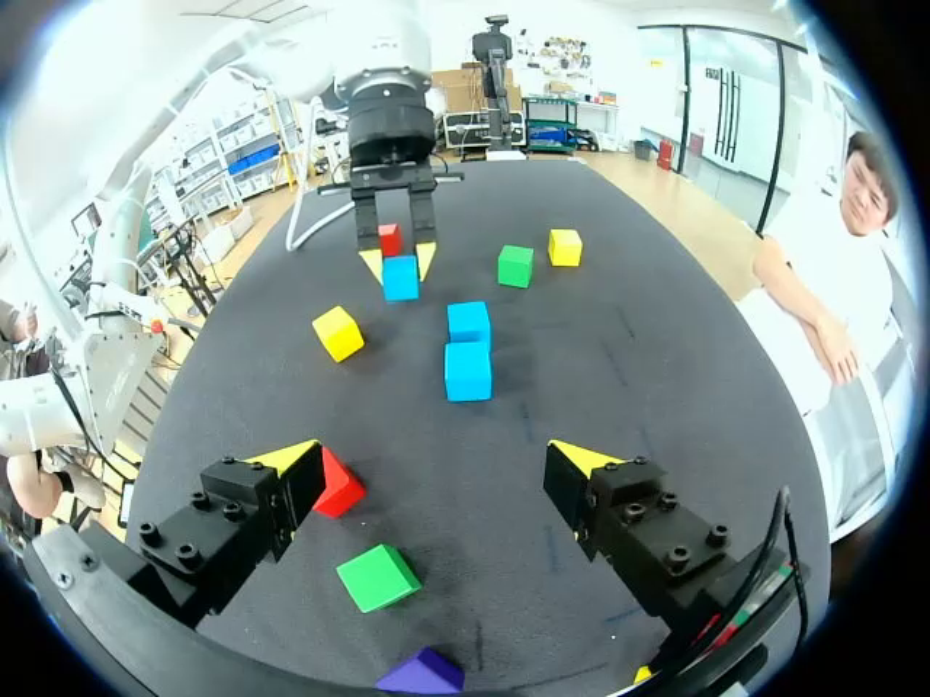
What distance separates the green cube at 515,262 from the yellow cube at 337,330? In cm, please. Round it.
17 cm
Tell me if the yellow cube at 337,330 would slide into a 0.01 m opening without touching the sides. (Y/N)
N
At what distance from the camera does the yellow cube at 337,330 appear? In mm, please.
239 mm
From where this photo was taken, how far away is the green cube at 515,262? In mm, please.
280 mm
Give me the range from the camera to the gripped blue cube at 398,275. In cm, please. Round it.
27 cm
